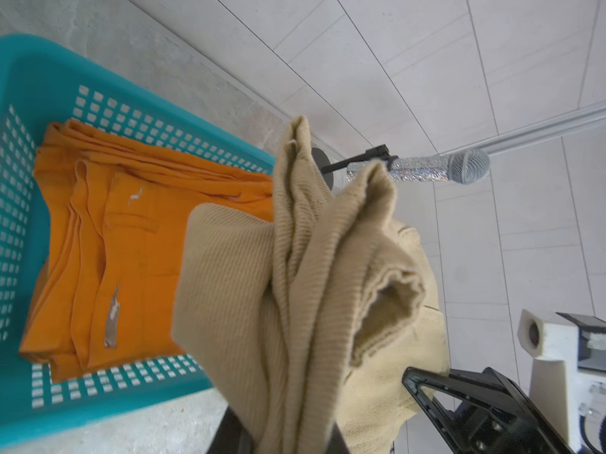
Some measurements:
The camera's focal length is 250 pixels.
- distance camera to point 399,141: 68.4 cm
- range to point 166,272: 28.1 cm
- closest between point 244,396 and point 427,152: point 244,396
- point 176,390 camera distance: 21.6 cm
- measured depth of point 473,291: 69.1 cm
- point 19,352 depth (from camera): 18.8 cm
- estimated 3D distance, point 176,390 to point 399,141: 68.5 cm
